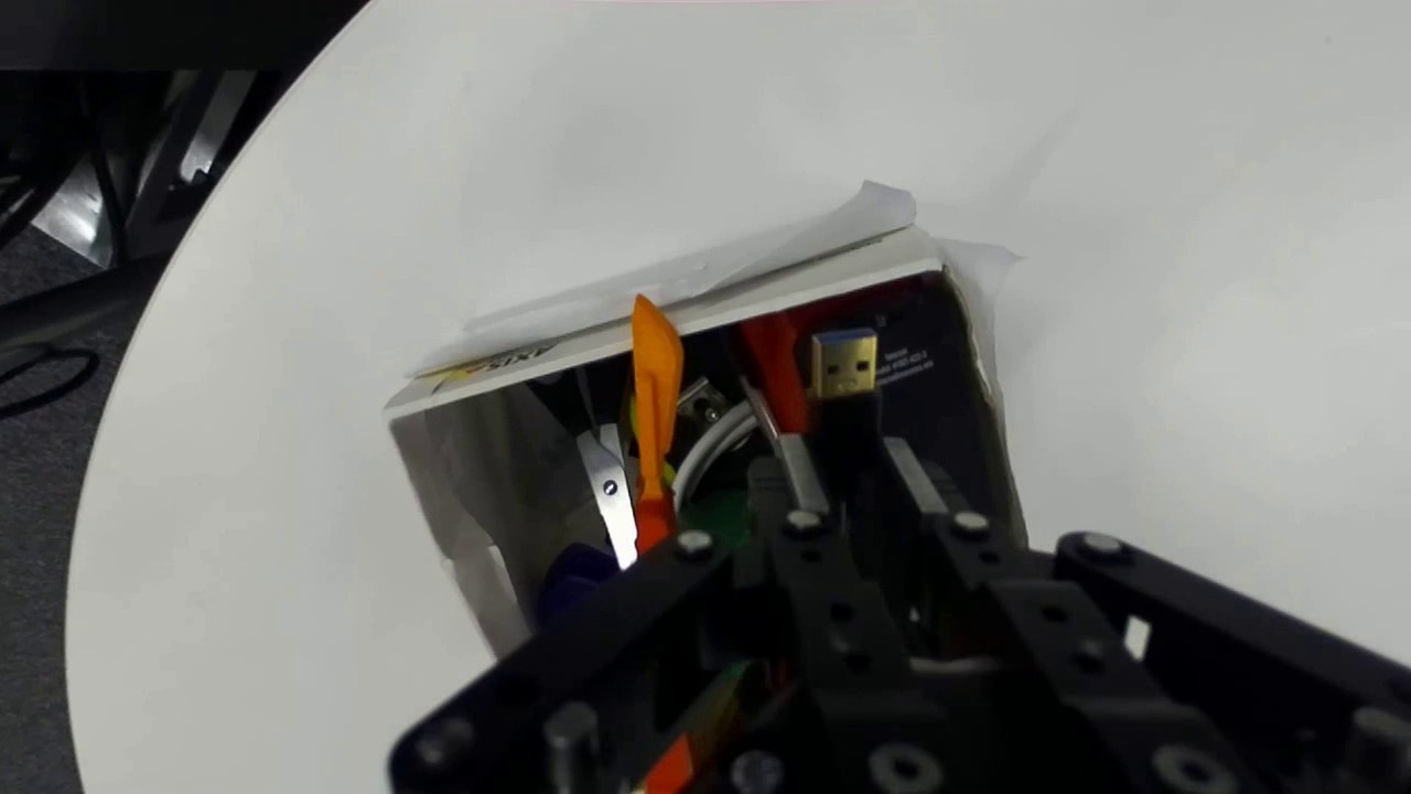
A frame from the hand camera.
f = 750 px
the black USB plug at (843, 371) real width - 1.4 centimeters
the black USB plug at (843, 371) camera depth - 15.8 centimeters
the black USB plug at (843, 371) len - 3.5 centimeters
